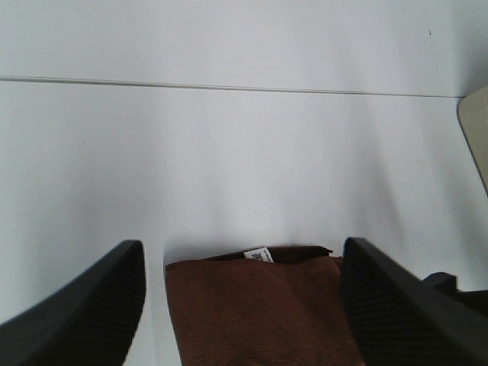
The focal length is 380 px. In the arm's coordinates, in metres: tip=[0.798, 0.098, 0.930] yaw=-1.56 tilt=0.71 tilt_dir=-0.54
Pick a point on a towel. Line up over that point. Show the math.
Towel: at (259, 312)
Where the gripper would land: (132, 257)
Offset right in the image ~ 0.097 m
Offset up in the image ~ -0.041 m
Image right, in the arm's axes = (cos(yaw), sin(yaw)) = (cos(-1.56), sin(-1.56)) = (0.011, -1.000)
Image up, in the arm's axes = (-sin(yaw), cos(yaw)) = (1.000, 0.011)
Move = offset right * image right + offset up * image up = 0.097 * (0.011, -1.000) + (-0.041) * (1.000, 0.011) = (-0.040, -0.097) m
Goal = tip + move = (0.798, 0.098) + (-0.040, -0.097) = (0.758, 0.001) m
Length of the move = sqrt((-0.040)**2 + (-0.097)**2) = 0.105 m
Lined up already (within 0.02 m)? 0.105 >= 0.02, so no
